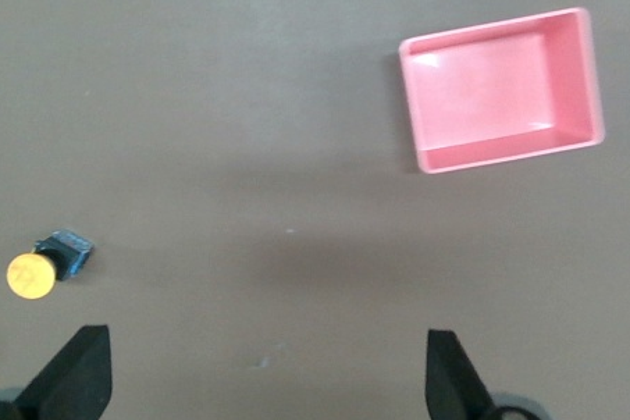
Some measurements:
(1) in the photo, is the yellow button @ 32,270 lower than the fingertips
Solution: no
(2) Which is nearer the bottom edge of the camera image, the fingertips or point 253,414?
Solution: point 253,414
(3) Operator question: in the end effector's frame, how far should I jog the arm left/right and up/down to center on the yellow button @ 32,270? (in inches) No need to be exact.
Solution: 9 left, 3 down
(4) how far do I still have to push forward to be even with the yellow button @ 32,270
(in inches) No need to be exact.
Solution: 11
